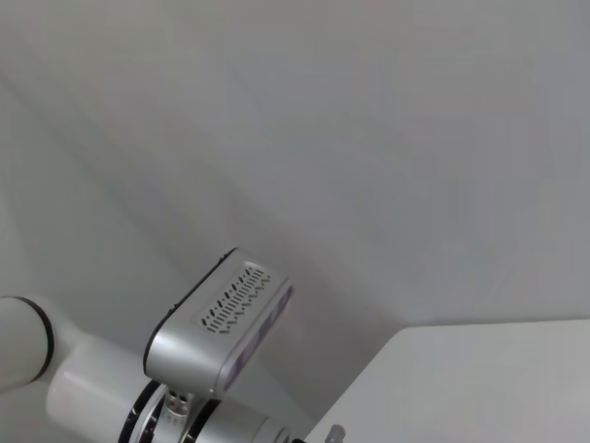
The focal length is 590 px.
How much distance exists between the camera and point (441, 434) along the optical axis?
0.629 meters

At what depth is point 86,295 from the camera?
1.314m

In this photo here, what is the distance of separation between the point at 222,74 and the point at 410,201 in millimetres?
305

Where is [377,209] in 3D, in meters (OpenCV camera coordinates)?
(0.106, -0.016, 0.754)

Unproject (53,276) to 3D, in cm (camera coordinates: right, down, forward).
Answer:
(-53.6, 12.2, 131.8)

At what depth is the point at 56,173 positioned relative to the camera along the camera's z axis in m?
1.253

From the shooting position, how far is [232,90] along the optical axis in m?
0.795

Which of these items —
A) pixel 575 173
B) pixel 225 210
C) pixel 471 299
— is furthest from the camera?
pixel 225 210

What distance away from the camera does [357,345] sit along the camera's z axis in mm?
1081

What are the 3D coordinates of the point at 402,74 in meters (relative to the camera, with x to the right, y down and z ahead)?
(0.104, -0.142, 0.571)

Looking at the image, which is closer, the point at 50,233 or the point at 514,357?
the point at 514,357

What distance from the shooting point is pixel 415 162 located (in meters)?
0.645

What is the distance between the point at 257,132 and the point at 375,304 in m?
0.327

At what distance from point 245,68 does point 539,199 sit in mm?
389

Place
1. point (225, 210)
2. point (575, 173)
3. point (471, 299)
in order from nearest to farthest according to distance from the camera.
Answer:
point (575, 173), point (471, 299), point (225, 210)

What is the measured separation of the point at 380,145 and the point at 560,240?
0.212 meters

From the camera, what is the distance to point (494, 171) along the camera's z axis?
56.8 cm

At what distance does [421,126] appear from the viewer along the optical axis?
0.601 m

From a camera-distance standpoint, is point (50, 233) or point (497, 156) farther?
point (50, 233)

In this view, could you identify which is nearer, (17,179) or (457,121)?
(457,121)

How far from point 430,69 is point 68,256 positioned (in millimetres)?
1009

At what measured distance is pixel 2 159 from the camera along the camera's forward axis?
123.5 centimetres

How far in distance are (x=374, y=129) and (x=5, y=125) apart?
2.904ft
